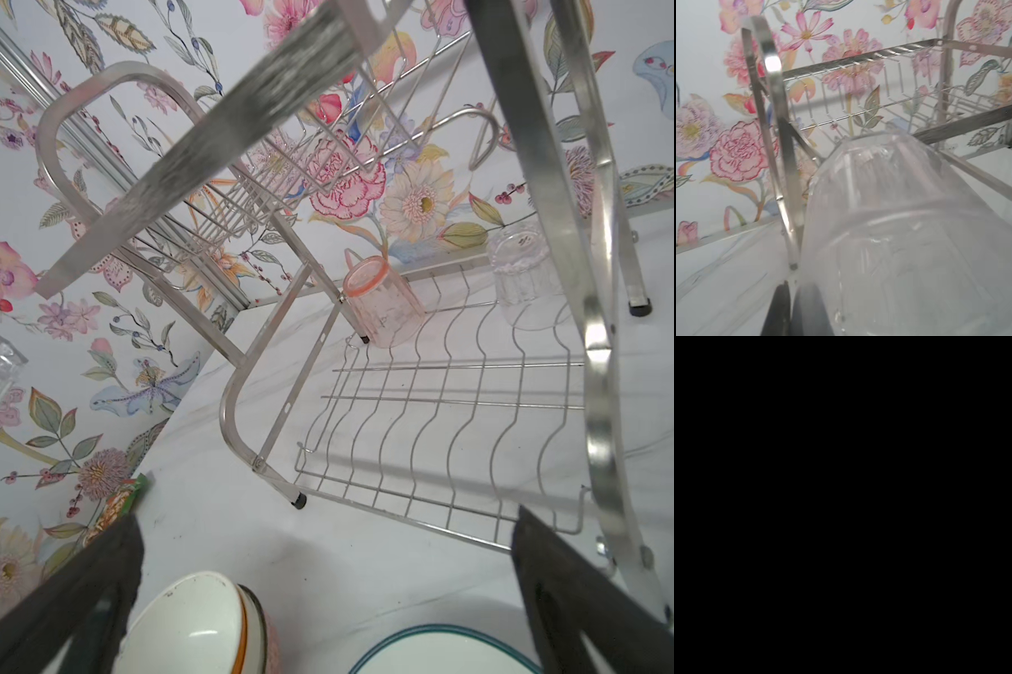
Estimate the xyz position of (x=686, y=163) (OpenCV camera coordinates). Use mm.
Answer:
(-334, -8, 536)

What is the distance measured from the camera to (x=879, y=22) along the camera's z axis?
23.72 inches

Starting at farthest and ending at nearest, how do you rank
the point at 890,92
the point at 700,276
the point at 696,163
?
the point at 890,92
the point at 696,163
the point at 700,276

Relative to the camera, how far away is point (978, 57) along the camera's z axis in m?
0.752

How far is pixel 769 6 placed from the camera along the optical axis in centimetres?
48.8

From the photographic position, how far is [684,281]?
49.7 centimetres

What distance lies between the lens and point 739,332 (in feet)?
1.399

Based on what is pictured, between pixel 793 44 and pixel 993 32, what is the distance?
51.1cm

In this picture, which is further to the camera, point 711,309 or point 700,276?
point 700,276

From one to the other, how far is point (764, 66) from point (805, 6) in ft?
1.261

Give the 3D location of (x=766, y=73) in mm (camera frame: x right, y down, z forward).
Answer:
(-62, -71, 207)

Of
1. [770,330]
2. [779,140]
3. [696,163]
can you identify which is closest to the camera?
[770,330]

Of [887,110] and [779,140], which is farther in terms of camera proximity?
[887,110]

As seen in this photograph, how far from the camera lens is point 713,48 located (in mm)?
473

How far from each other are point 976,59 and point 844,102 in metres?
0.365

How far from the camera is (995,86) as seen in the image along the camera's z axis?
811 mm

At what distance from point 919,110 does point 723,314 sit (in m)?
0.618

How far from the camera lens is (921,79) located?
2.344 ft

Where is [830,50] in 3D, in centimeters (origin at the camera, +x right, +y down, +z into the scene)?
(-3.2, -23.7, 58.0)

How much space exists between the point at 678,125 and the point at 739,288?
12.34 inches

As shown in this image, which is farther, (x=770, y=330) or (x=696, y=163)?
(x=696, y=163)

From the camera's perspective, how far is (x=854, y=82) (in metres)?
0.640

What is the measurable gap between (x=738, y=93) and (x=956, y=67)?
1.797 feet
